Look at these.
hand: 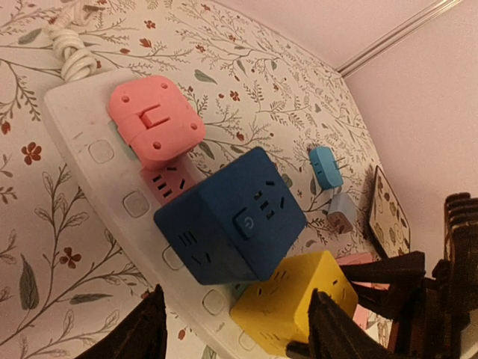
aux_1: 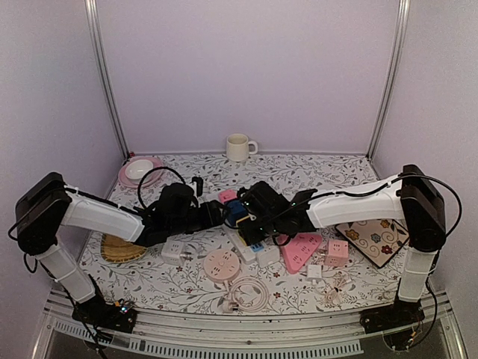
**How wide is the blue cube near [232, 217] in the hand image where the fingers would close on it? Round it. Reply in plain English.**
The width of the blue cube near [232, 217] in the hand image is 8 cm.

